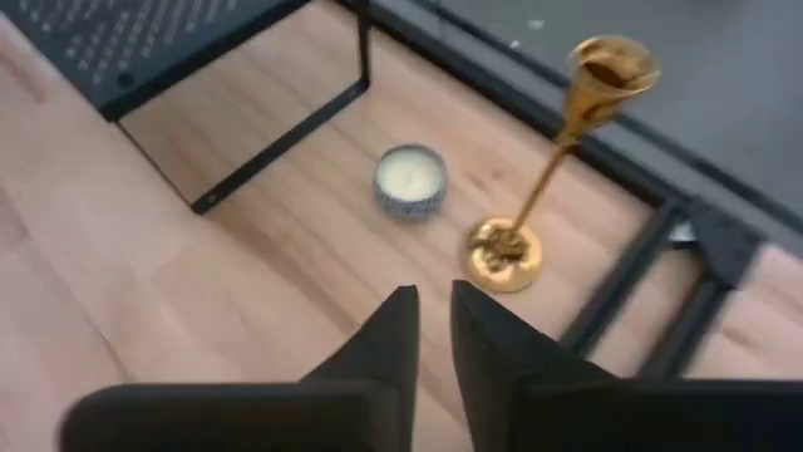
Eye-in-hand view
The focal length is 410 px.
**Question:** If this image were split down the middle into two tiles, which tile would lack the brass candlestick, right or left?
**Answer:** left

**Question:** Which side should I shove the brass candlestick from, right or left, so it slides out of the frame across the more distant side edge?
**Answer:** right

